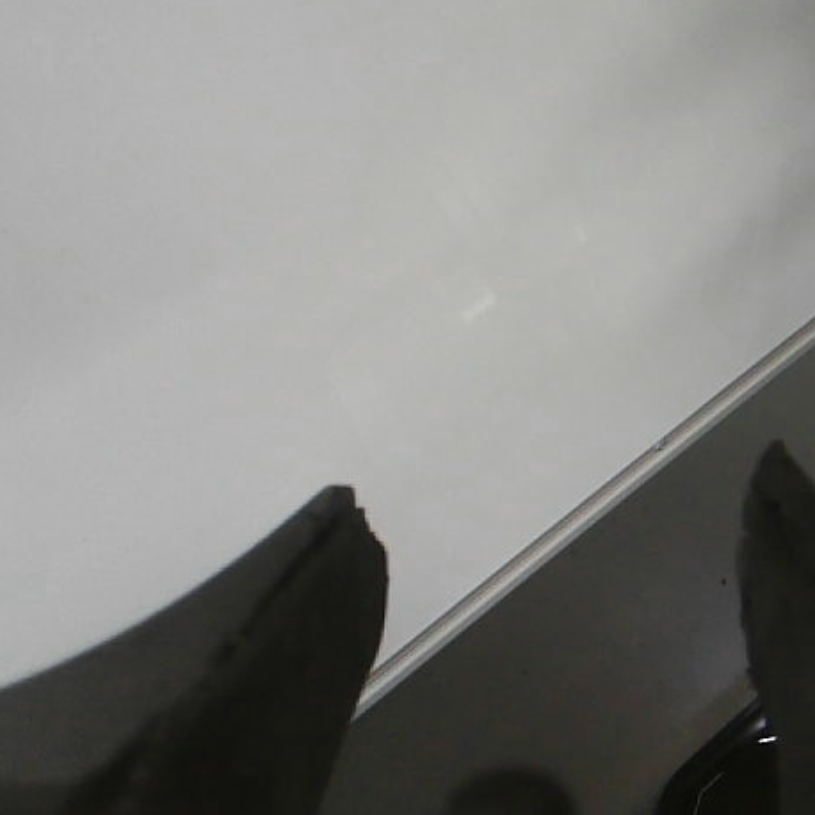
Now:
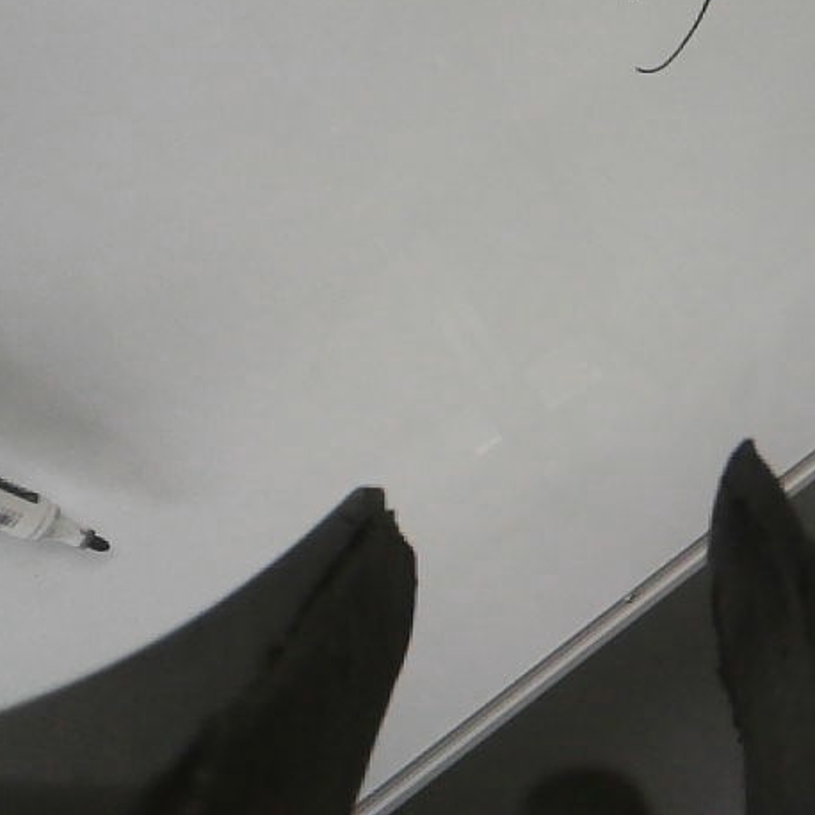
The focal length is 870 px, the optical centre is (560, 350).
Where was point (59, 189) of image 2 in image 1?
[79, 11]
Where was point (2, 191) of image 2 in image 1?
[18, 13]
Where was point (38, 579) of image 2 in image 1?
[84, 437]
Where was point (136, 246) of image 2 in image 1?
[165, 78]
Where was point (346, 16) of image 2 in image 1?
out of view
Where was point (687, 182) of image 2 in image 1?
[733, 11]
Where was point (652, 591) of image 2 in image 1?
[679, 440]
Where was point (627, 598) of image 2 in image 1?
[655, 447]
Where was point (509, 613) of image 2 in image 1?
[545, 463]
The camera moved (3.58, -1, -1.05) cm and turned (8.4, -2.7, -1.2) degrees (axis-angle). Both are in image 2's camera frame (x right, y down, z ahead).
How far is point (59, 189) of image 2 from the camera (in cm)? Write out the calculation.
In image 1: (79, 11)
Lens distortion: small
With the camera's turn undone = (79, 11) rotated by (-8.4, 2.7, 1.2) degrees = (156, 148)
Parallax in x = 156 - 59 = 97 px
Pixels from centre = 156 - 560 = -404 px
Depth = (focal length * move right - pixels from centre * move ahead) / parallax = (870 * 3.58 - (-404) * (-1.05)) / 97 = (3114.6 - 424.2) / 97 = 2690.4 / 97 = 27.7 cm
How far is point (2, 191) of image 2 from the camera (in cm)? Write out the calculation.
In image 1: (18, 13)
Lens distortion: small
With the camera's turn undone = (18, 13) rotated by (-8.4, 2.7, 1.2) degrees = (101, 150)
Parallax in x = 101 - 2 = 99 px
Pixels from centre = 101 - 560 = -459 px
Depth = (focal length * move right - pixels from centre * move ahead) / parallax = (870 * 3.58 - (-459) * (-1.05)) / 99 = (3114.6 - 481.95) / 99 = 2632.65 / 99 = 26.6 cm
